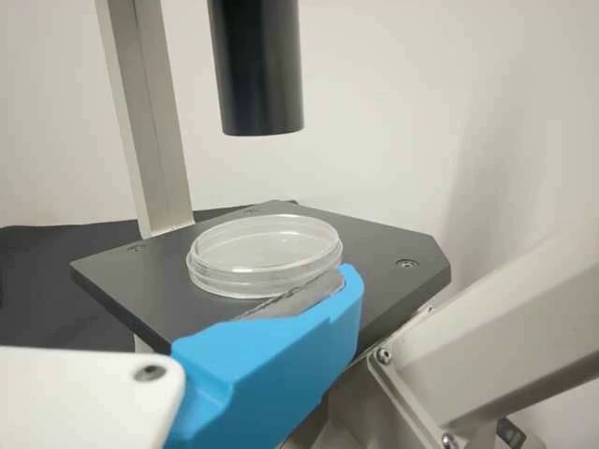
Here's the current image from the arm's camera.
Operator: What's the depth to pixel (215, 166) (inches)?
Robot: approximately 37.7 in
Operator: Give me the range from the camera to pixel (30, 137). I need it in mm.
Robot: approximately 892 mm
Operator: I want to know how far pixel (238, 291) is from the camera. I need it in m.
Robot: approximately 0.207 m
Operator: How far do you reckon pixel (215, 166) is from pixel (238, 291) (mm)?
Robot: approximately 785 mm
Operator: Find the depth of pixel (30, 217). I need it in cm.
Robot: approximately 95.0 cm
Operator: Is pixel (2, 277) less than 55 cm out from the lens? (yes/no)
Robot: no
